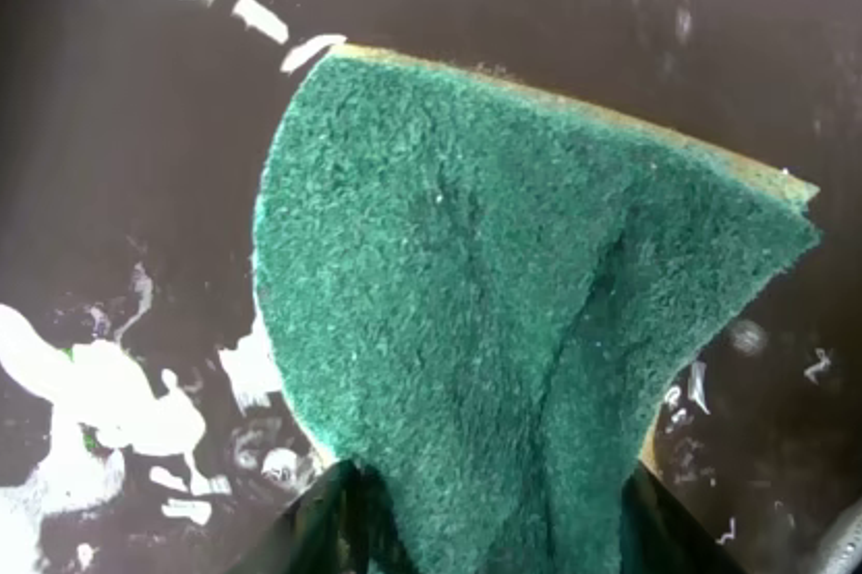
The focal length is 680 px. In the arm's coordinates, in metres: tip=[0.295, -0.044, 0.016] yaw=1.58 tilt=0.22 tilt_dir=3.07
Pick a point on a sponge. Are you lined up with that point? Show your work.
Sponge: pixel (512, 340)
Going straight down, the gripper lands at: (483, 496)
Gap right in the picture: about 0.003 m
Gap up in the picture: about 0.025 m
Picture right, in the arm's axes = (cos(yaw), sin(yaw)) = (cos(1.58), sin(1.58)) = (-0.009, 1.000)
Picture up, in the arm's axes = (-sin(yaw), cos(yaw)) = (-1.000, -0.009)
Move = gap right * picture right + gap up * picture up = 0.003 * (-0.009, 1.000) + 0.025 * (-1.000, -0.009) = (-0.025, 0.003) m
Target = tip + move = (0.295, -0.044) + (-0.025, 0.003) = (0.270, -0.041) m
Distance to move = sqrt((-0.025)^2 + 0.003^2) = 0.025 m
Lined up (within 0.02 m)? 0.025 >= 0.02, so no
